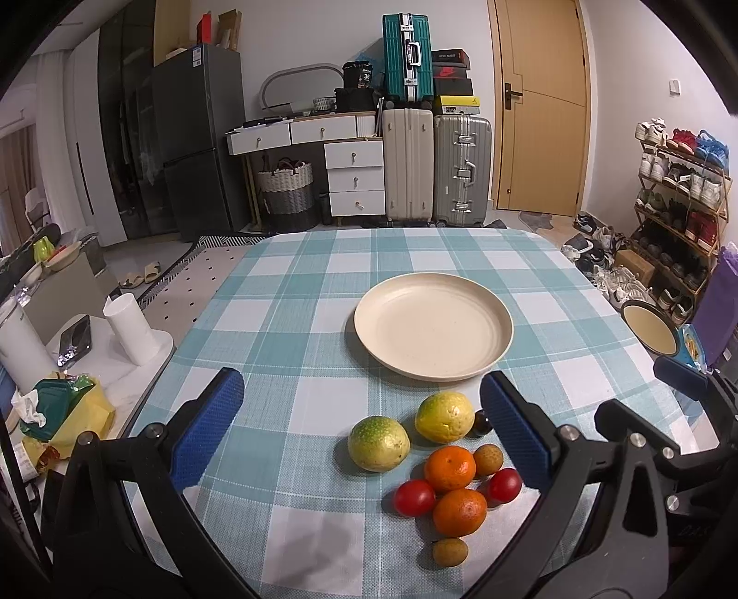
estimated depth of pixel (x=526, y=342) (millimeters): 324
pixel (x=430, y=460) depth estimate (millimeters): 197
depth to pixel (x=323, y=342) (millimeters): 355
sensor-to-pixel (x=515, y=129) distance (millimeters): 1715
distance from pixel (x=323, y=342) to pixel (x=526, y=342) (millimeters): 267
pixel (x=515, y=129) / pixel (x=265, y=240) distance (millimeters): 2102
